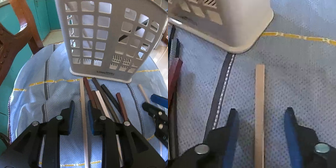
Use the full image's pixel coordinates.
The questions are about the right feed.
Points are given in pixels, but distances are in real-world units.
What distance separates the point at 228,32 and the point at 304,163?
0.106m

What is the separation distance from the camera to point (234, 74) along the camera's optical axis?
0.481ft

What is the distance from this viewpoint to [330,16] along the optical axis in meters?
0.162

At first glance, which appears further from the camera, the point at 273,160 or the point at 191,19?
the point at 191,19

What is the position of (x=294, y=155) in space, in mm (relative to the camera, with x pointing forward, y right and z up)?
(82, 20, -35)

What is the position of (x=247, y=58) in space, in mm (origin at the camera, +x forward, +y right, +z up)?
(151, -4, 21)

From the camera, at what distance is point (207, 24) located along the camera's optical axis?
14.1 centimetres

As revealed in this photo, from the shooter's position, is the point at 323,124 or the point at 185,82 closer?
the point at 323,124

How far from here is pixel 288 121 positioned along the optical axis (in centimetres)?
10.7

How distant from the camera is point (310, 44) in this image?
0.151 metres

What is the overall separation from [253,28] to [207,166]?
11.3 cm

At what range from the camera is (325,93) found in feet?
0.434

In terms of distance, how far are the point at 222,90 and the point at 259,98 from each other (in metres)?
0.030

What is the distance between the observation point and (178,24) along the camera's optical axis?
0.559 ft

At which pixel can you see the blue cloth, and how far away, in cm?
(325, 82), 13.6 cm

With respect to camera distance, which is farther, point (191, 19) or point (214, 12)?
point (191, 19)

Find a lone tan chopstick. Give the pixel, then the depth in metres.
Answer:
(259, 142), 0.122 metres

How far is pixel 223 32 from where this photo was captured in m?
0.139

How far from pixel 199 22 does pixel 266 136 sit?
105 millimetres
